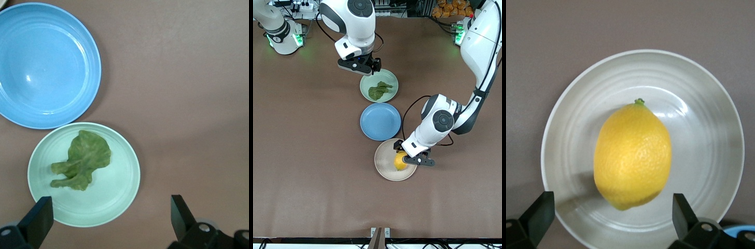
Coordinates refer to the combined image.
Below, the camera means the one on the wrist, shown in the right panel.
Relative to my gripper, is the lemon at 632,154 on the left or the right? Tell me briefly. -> Should be right.
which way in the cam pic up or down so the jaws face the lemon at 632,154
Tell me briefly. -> In the picture, up.
